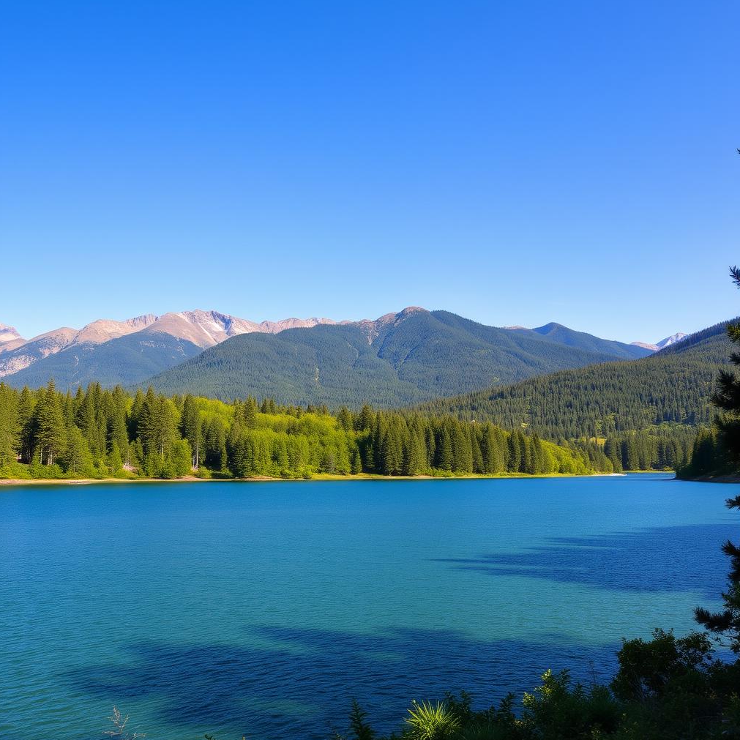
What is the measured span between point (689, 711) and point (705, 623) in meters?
2.32

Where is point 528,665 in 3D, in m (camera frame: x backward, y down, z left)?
(-26.86, 12.91, -6.90)

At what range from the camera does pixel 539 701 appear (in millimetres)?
19041

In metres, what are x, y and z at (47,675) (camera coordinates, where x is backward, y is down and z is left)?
(-26.28, 13.02, 13.75)

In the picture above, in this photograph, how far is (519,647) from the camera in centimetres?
2955

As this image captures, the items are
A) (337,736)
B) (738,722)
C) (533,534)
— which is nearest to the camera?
(738,722)

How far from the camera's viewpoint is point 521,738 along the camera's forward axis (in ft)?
53.2

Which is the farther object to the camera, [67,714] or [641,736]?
[67,714]

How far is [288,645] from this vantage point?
3004 centimetres

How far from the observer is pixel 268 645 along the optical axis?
98.9ft

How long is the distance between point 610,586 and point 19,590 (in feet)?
132

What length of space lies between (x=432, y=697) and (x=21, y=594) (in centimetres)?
3055

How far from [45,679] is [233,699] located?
28.9ft

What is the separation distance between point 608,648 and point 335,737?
17362 mm

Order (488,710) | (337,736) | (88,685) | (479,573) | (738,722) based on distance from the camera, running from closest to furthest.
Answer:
(738,722) → (337,736) → (488,710) → (88,685) → (479,573)

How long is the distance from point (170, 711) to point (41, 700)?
5.63 m

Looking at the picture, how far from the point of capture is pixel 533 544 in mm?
63011

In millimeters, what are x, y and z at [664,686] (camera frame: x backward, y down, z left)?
(-18753, 9665, -8987)

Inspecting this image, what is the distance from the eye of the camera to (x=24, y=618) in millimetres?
34614

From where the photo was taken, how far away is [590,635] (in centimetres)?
3121

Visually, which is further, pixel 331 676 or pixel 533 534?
pixel 533 534

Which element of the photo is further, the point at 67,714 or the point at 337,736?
the point at 67,714

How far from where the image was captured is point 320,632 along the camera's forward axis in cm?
3208
